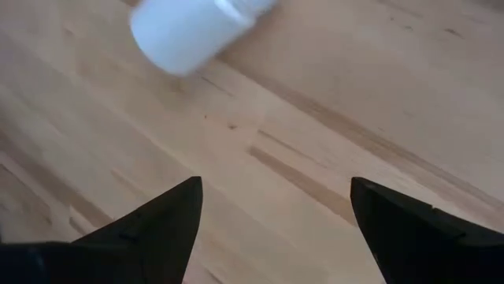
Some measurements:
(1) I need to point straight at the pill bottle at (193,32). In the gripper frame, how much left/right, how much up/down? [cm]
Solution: Shift 3.9 cm left and 6.2 cm up.
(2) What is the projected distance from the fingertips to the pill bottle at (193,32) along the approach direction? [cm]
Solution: Around 2.8 cm forward.
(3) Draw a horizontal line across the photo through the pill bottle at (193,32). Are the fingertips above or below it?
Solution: The fingertips appear below the pill bottle at (193,32) in the photo.
